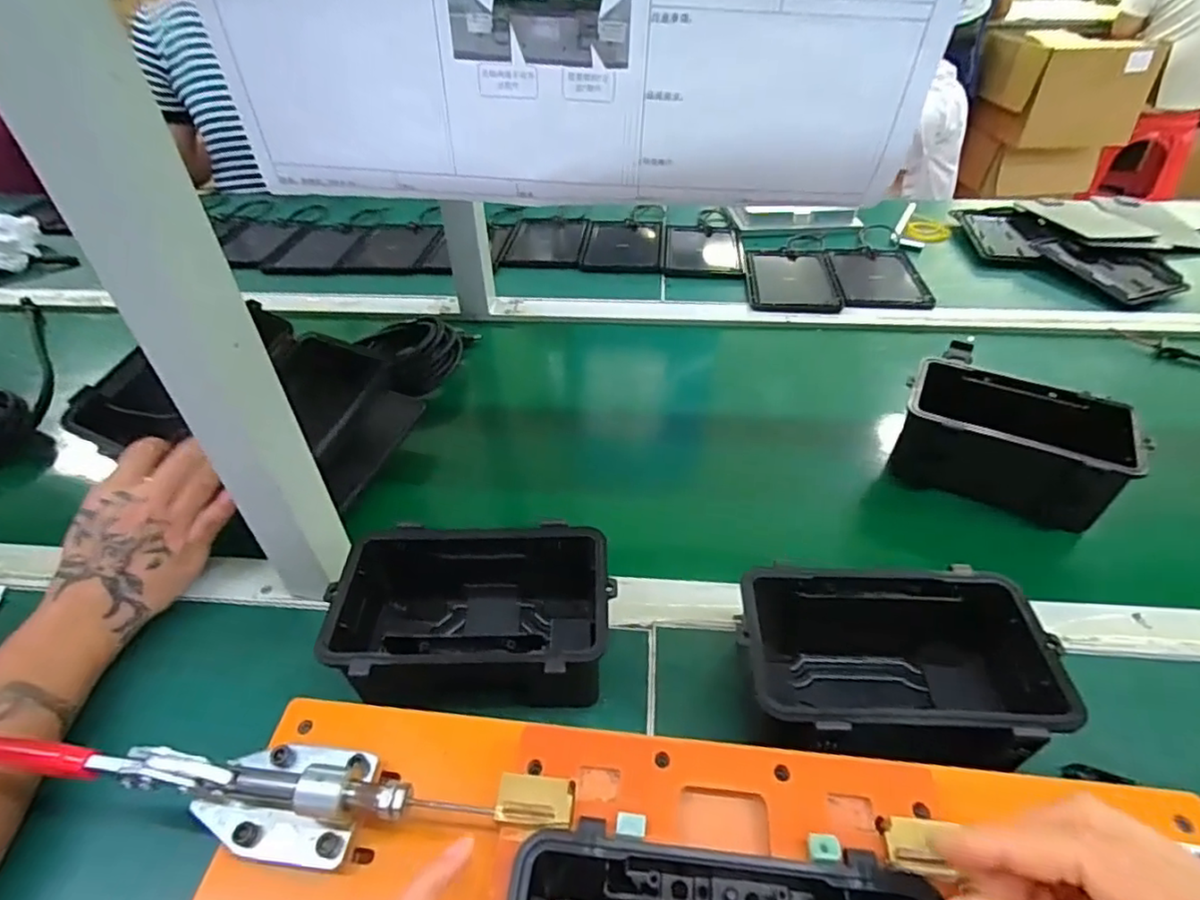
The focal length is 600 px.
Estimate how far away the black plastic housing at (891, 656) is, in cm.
39.0
